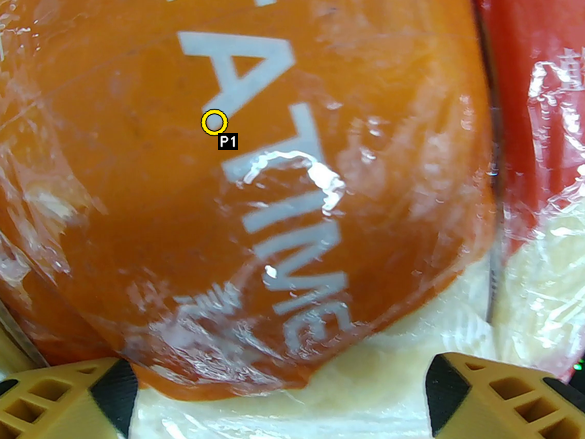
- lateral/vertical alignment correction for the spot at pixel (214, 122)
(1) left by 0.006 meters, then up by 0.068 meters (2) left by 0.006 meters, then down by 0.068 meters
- 1
